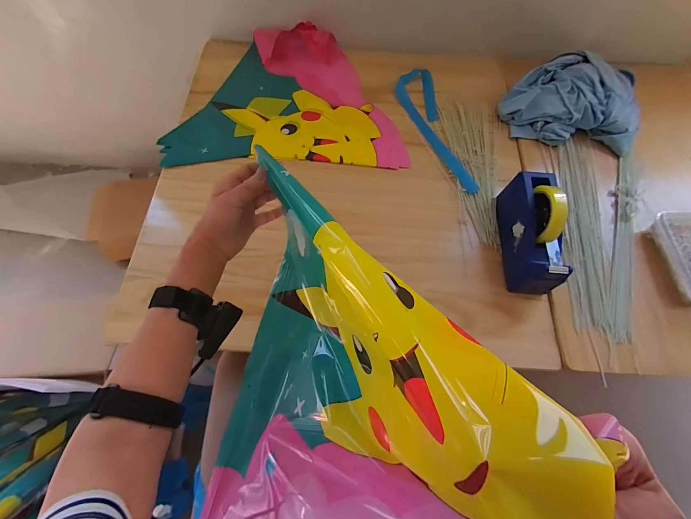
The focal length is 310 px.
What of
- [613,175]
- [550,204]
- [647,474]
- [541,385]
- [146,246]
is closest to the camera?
[647,474]

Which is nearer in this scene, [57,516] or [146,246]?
[57,516]

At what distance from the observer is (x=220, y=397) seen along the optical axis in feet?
1.836

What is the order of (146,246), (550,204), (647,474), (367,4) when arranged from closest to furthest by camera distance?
(647,474) < (550,204) < (146,246) < (367,4)

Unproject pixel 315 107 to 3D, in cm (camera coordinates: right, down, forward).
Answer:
(-7.0, -35.5, 72.4)

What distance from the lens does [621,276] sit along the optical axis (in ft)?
1.868

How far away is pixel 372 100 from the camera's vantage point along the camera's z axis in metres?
0.735

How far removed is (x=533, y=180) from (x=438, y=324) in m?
0.447

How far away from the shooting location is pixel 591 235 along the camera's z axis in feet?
1.989

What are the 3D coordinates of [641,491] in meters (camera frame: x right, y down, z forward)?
(0.176, 0.138, 0.184)

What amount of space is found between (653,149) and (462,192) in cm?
49.1

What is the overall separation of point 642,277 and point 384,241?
48.6 centimetres

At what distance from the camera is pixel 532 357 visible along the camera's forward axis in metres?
0.523

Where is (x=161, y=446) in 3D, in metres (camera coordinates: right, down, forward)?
(-0.164, 0.166, 0.275)

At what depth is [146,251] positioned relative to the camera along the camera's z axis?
585mm

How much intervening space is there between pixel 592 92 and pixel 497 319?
550mm

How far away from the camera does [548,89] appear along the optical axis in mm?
687

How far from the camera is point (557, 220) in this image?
19.36 inches

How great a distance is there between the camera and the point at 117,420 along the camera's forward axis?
26.3cm

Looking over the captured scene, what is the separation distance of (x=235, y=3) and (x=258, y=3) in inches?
2.93

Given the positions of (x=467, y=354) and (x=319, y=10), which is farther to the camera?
(x=319, y=10)

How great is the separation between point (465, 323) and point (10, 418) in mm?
997

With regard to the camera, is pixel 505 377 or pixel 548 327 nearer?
pixel 505 377
